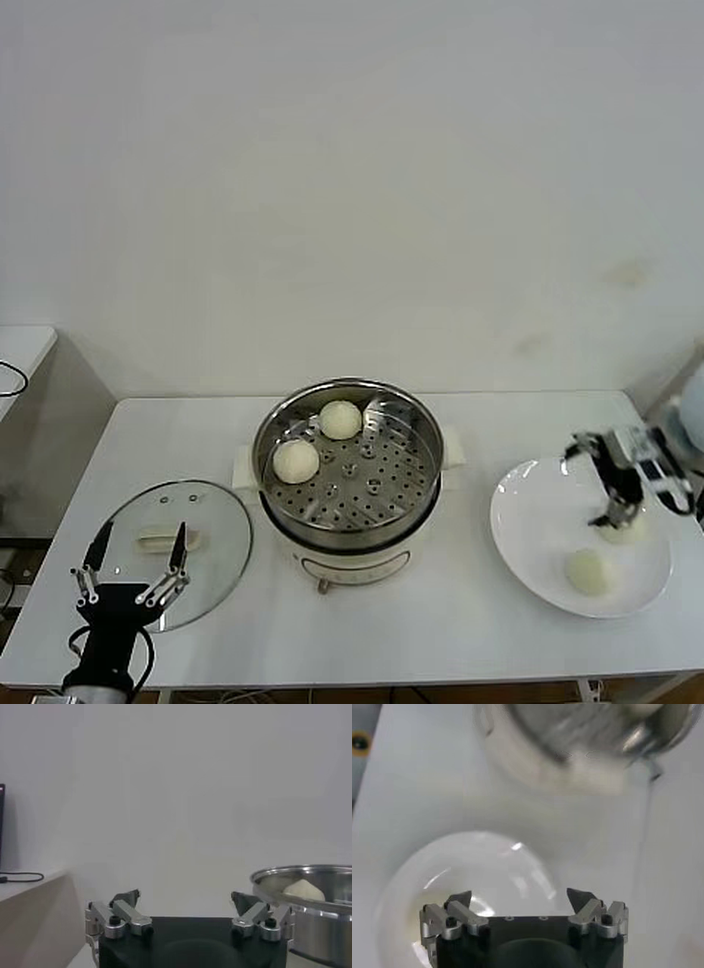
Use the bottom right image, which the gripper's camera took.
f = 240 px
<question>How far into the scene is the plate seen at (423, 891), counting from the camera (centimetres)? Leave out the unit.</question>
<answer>38.0</answer>
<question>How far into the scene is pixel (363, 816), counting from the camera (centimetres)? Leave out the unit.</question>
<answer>35.3</answer>
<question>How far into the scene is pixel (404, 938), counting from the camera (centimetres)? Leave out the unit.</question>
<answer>36.4</answer>
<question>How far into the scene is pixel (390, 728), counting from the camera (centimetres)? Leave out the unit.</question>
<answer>37.5</answer>
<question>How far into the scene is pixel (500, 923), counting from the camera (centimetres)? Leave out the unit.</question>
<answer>15.7</answer>
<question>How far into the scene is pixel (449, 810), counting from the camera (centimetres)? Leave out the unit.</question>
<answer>40.9</answer>
